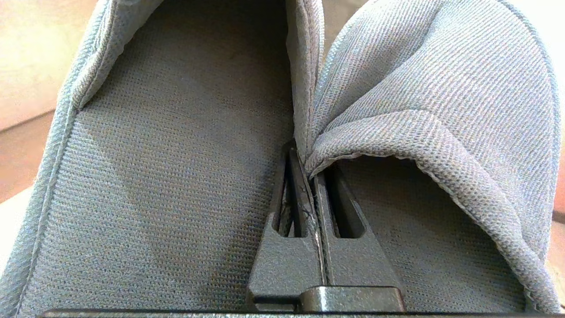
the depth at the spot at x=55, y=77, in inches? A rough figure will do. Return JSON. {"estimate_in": 48}
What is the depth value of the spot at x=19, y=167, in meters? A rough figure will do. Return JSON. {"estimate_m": 0.99}
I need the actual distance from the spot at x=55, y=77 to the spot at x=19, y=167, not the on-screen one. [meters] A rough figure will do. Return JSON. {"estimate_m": 0.45}
